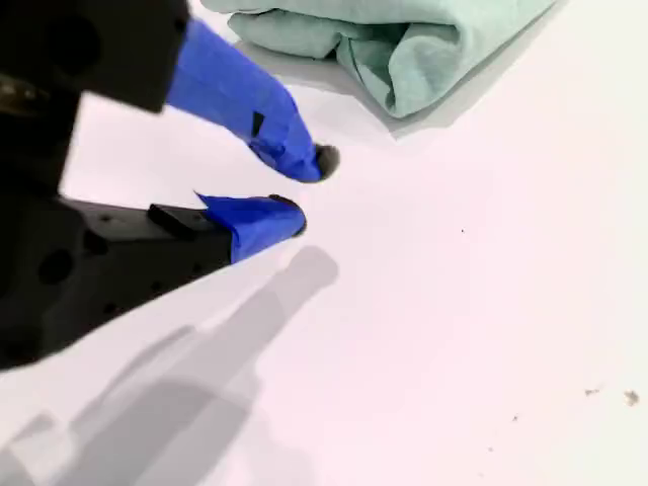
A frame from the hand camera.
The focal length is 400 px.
From this vantage point, how far off is the point at (522,447)? Tell me briefly.
=> Somewhere near 8.8 cm.
Tell me how far into the scene the point at (438,369) sits, measured from the camera. Tell me briefly.
=> That's 10.5 cm.
please estimate depth for the point at (568,305)
Tell me briefly.
=> It's roughly 10.3 cm from the lens.
Depth reading at the point at (424,397)? Tell me briefly.
=> Roughly 10.2 cm from the viewpoint.
